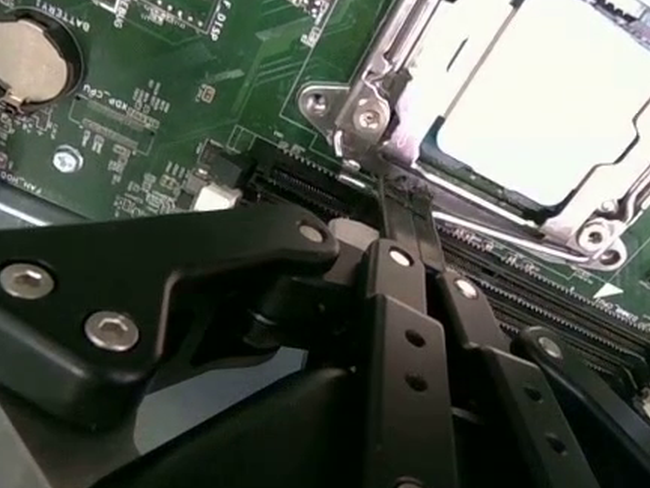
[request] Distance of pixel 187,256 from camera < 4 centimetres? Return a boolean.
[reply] False
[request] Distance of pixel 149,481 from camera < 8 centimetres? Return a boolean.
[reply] True
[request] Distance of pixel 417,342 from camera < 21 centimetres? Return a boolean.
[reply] True
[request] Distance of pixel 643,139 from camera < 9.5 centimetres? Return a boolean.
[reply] False
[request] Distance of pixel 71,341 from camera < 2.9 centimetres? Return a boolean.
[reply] False
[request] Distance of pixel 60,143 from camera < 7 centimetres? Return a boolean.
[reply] False
